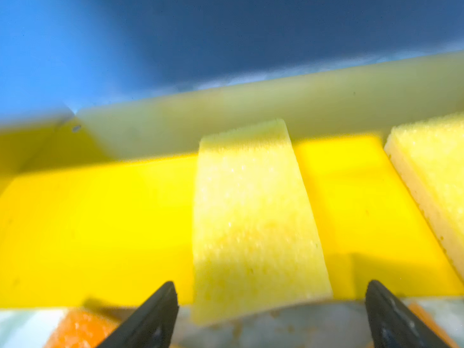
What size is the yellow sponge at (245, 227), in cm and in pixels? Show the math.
Actual span ~ 11.4 cm
Opposite edges: (225, 132), (263, 310)
Apparent span = sqrt((263 - 225)**2 + (310 - 132)**2) = 182 px
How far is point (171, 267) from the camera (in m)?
0.135
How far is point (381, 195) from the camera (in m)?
0.142
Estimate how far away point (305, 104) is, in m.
0.206
